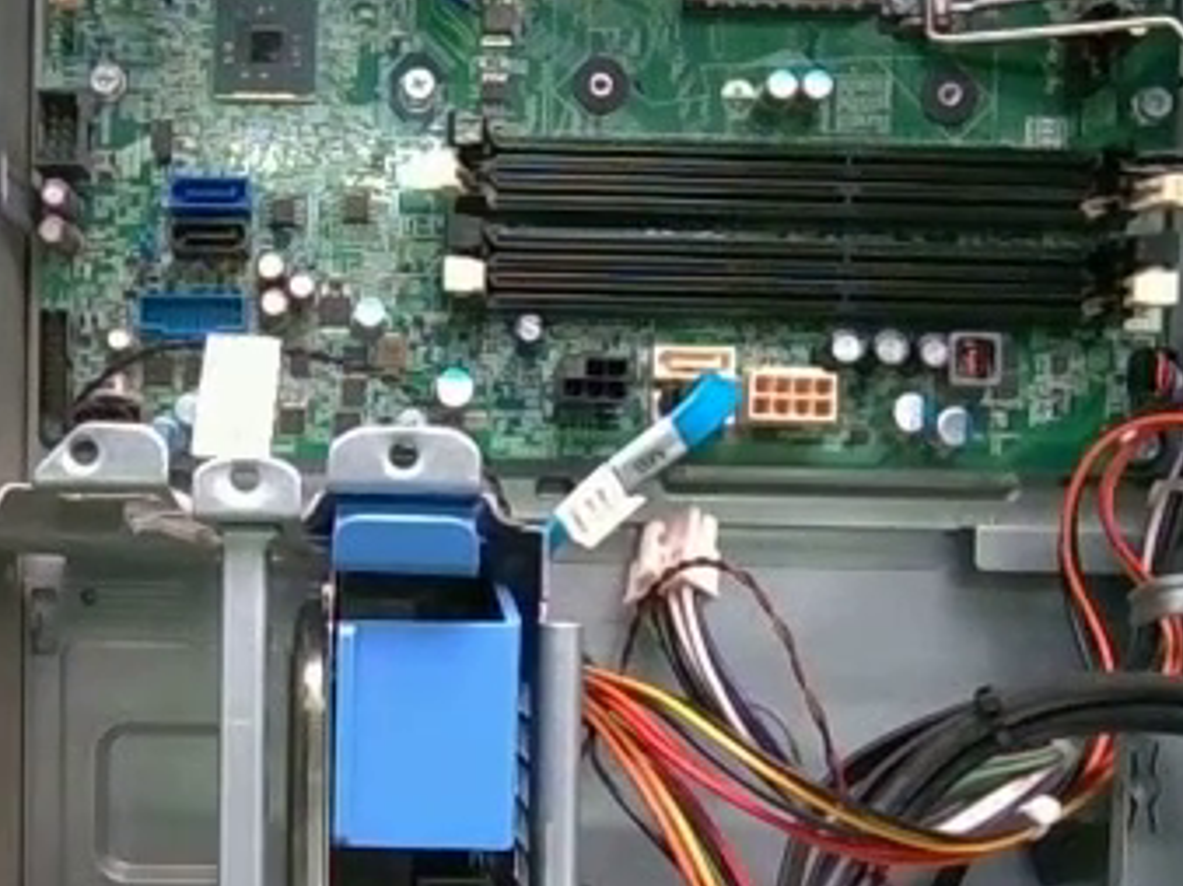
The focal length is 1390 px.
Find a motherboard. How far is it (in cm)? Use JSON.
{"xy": [537, 103], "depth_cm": 29.4}
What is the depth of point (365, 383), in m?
0.296
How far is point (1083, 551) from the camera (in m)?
0.295
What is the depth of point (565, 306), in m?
0.289
